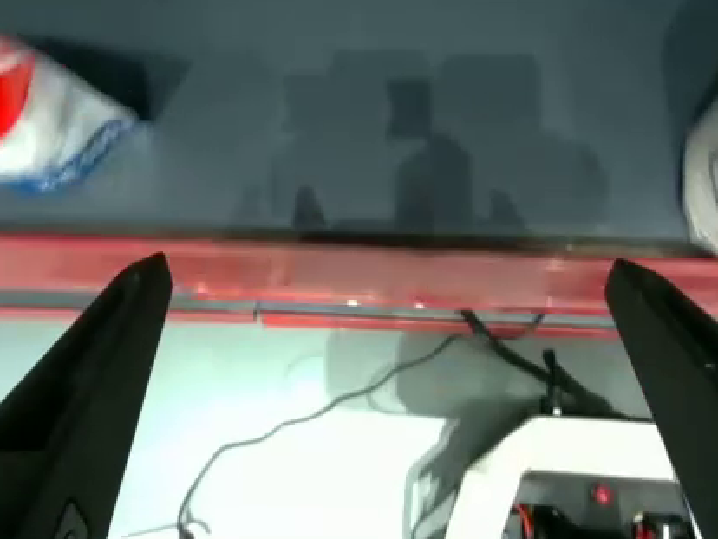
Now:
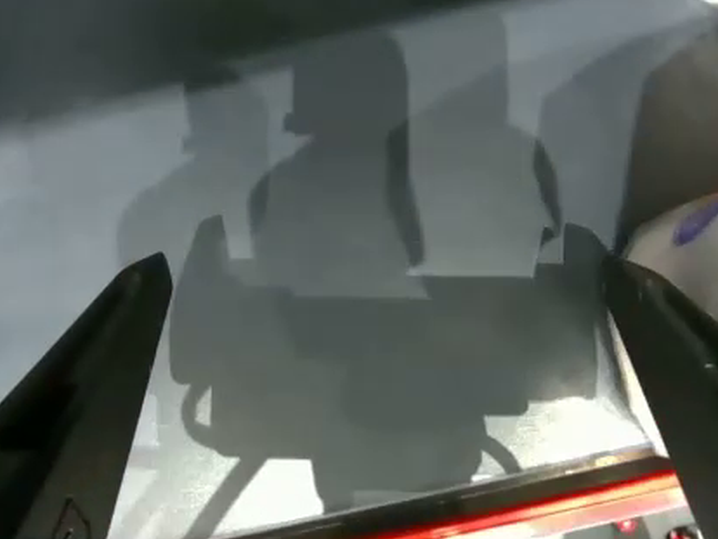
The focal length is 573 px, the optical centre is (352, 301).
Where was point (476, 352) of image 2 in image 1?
[593, 155]
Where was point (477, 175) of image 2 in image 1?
[627, 41]
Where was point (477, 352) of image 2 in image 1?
[594, 155]
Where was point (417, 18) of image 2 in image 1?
out of view
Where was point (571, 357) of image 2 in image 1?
[655, 174]
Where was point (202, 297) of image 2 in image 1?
[423, 74]
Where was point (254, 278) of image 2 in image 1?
[460, 70]
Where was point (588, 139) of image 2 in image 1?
[709, 36]
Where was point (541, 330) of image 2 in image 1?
[641, 152]
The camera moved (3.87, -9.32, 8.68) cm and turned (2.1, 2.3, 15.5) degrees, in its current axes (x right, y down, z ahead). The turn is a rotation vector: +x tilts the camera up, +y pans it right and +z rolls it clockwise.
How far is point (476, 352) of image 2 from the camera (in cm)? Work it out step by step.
Match in image 1: (593, 155)
Lens distortion: small
Without the rotation = (593, 155) rotated by (-2.1, -2.3, -15.5) degrees = (521, 124)
Disparity in y = 124 - 352 = -228 px
Pixels from centre = 124 - 301 = -177 px
Depth = (focal length × move down - pixels from centre × move ahead) / disparity = (573 × (-9.32) - (-177) × 8.68) / (-228) = (-5340.36 - (-1536.36)) / (-228) = -3804 / (-228) = 16.7 cm
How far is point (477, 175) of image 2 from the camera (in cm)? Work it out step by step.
Match in image 1: (627, 41)
Lens distortion: small
Without the rotation = (627, 41) rotated by (-2.1, -2.3, -15.5) degrees = (522, 11)
Disparity in y = 11 - 175 = -164 px
Pixels from centre = 11 - 301 = -290 px
Depth = (focal length × move down - pixels from centre × move ahead) / disparity = (573 × (-9.32) - (-290) × 8.68) / (-164) = (-5340.36 - (-2517.2)) / (-164) = -2823.16 / (-164) = 17.2 cm
